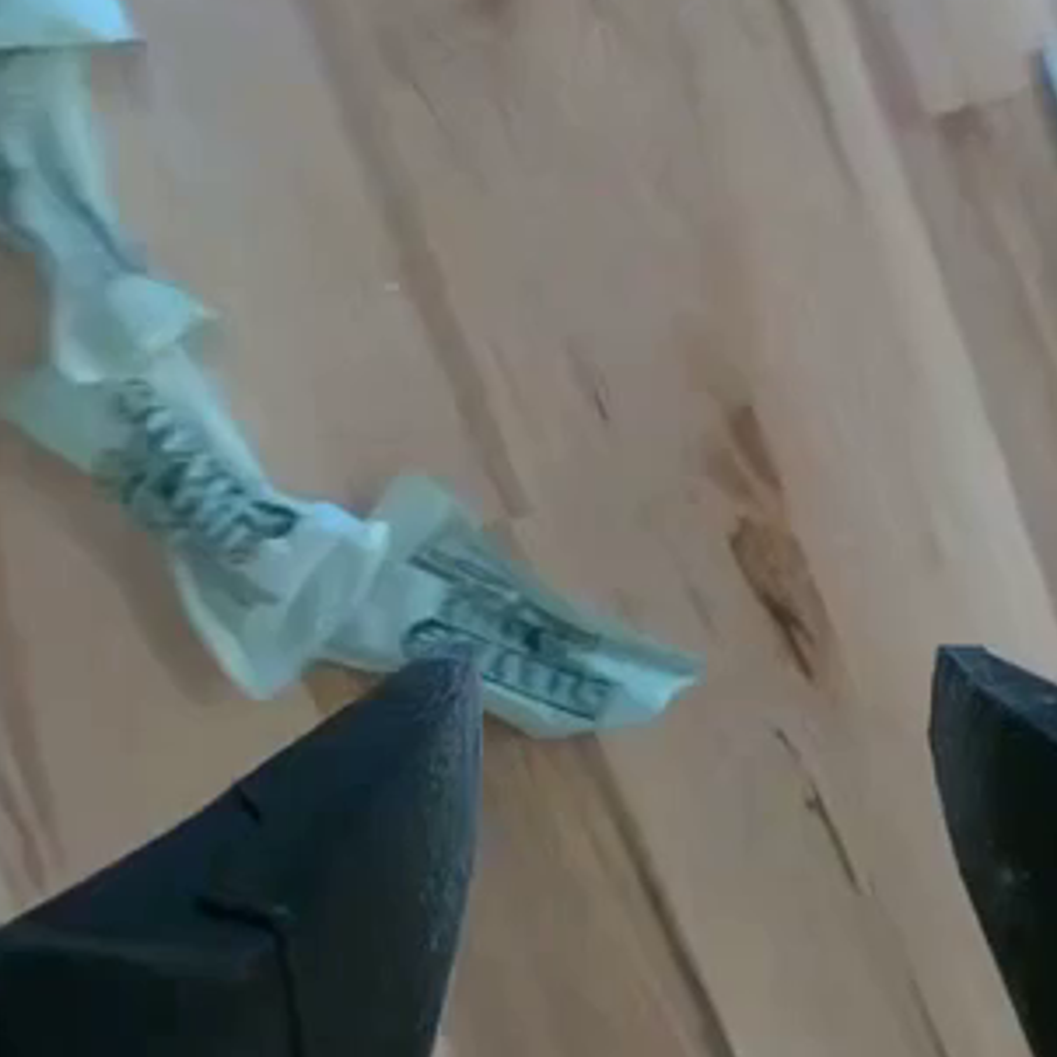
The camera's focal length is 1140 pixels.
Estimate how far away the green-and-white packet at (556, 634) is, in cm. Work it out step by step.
Real span ≈ 5.3 cm
Opposite edges: (383, 570), (688, 683)
Span in pixels = √((688 - 383)² + (683 - 570)²) = 325 px
Distance = focal length · real span / span in pixels = 1140 · 5.3 / 325 = 18.6 cm
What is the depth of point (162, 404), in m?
0.172
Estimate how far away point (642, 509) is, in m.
0.196
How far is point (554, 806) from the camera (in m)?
0.190
